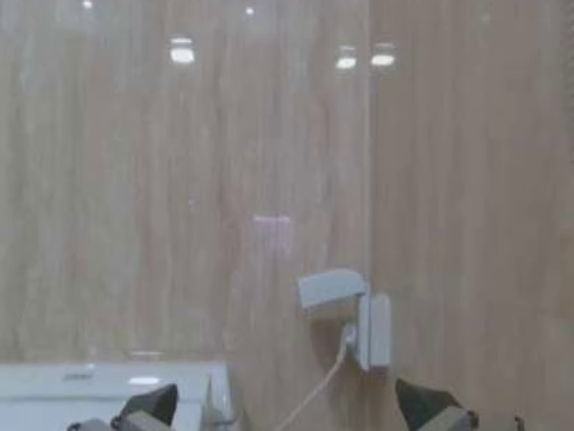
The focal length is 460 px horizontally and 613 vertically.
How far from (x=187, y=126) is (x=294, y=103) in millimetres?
203

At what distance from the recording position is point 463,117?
521 mm

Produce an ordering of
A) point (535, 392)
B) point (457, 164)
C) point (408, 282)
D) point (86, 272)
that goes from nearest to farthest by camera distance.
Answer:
1. point (535, 392)
2. point (457, 164)
3. point (408, 282)
4. point (86, 272)

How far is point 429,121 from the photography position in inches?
24.62

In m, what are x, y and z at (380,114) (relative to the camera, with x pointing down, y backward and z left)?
(-0.141, -0.871, -0.174)

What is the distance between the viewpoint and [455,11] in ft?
1.818

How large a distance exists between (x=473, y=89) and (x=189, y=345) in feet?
1.794

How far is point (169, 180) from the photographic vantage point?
0.835 meters

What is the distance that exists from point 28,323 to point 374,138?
0.680 metres

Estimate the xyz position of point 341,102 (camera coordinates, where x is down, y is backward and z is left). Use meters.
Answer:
(-0.159, -0.872, -0.100)

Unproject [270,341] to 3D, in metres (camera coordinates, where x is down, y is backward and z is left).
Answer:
(0.169, -0.802, 0.030)

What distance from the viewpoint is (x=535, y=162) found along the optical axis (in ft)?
1.246

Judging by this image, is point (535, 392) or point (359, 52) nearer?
point (535, 392)

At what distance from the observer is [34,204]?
81.2cm

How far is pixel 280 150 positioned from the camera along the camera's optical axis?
33.59 inches

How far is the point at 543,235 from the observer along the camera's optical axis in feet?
1.195

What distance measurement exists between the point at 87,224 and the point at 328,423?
0.510 m

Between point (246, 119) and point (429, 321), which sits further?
point (246, 119)

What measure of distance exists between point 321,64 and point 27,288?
624 millimetres

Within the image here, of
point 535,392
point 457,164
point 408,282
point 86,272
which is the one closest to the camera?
point 535,392

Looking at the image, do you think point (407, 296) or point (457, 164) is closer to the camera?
point (457, 164)

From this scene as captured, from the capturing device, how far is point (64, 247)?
806 mm

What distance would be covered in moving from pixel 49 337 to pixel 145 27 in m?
0.468
